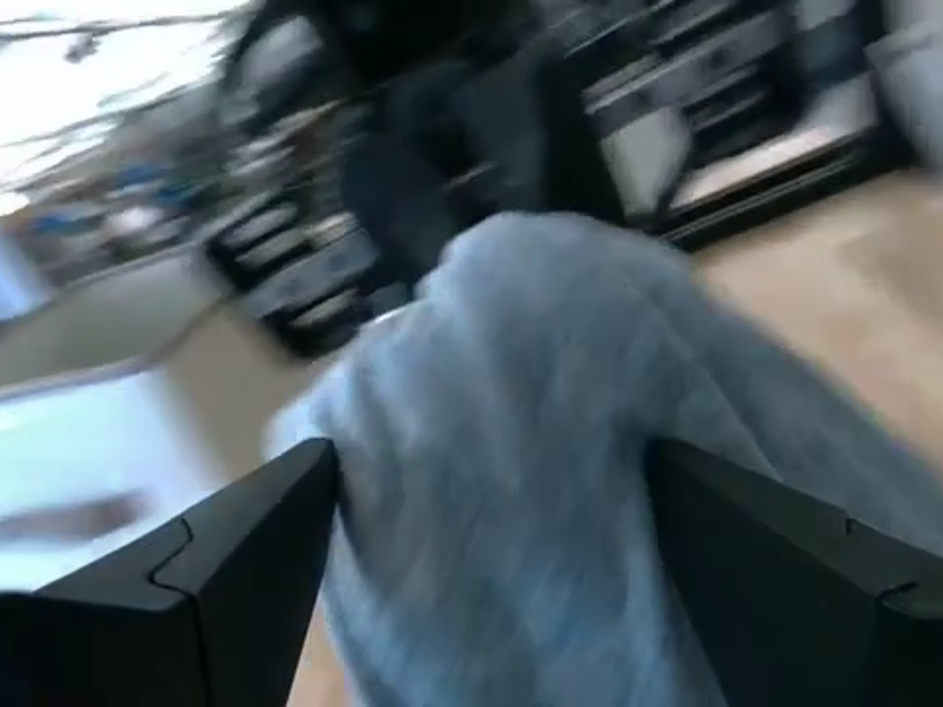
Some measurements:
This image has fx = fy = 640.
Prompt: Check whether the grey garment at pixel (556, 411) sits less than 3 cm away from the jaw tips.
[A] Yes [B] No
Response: A

